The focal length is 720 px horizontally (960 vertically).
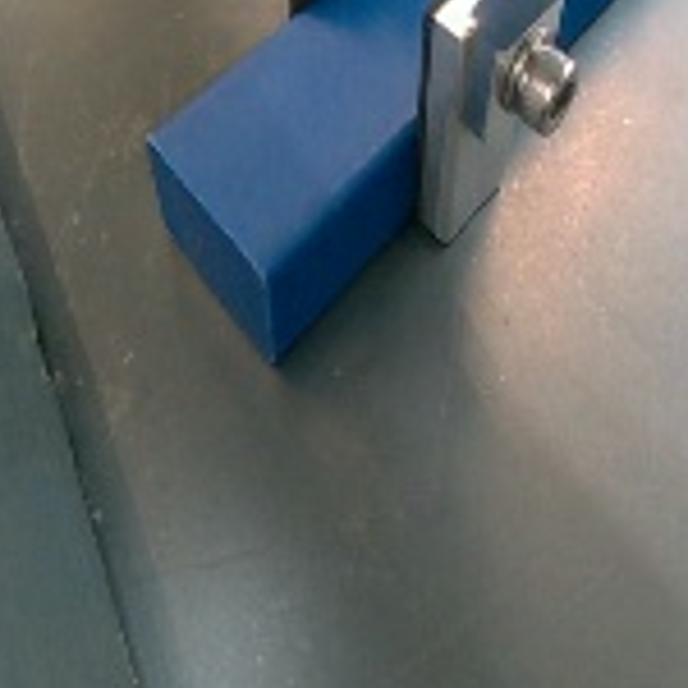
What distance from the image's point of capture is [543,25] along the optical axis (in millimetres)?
121

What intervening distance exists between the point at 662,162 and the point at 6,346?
127mm

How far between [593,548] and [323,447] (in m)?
0.045

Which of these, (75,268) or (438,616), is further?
(75,268)

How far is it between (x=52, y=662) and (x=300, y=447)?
1.78 inches

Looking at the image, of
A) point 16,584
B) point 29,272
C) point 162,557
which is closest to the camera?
point 16,584

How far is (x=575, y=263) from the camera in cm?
13.7

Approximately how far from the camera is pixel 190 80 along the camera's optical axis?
0.155m

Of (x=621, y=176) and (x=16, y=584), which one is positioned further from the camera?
(x=621, y=176)

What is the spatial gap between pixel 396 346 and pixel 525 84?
4.1 cm

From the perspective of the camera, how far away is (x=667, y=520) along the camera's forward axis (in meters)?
0.117

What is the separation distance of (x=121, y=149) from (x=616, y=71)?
0.110m

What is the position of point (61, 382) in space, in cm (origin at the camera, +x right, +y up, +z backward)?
(-4.9, -0.5, -12.6)

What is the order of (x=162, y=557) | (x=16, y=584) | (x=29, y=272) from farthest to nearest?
(x=29, y=272) → (x=162, y=557) → (x=16, y=584)

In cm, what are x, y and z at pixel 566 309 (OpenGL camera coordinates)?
(4.1, 0.5, -13.3)

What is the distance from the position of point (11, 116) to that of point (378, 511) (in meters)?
0.100

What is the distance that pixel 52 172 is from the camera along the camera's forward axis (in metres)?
0.144

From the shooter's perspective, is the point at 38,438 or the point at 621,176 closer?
the point at 38,438

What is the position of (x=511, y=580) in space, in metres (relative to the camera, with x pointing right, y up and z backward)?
(0.026, -0.027, -0.113)

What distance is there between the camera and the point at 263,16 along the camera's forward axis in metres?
0.163

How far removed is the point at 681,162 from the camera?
5.78 inches

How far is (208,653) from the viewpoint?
109mm

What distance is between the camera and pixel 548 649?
0.109 meters
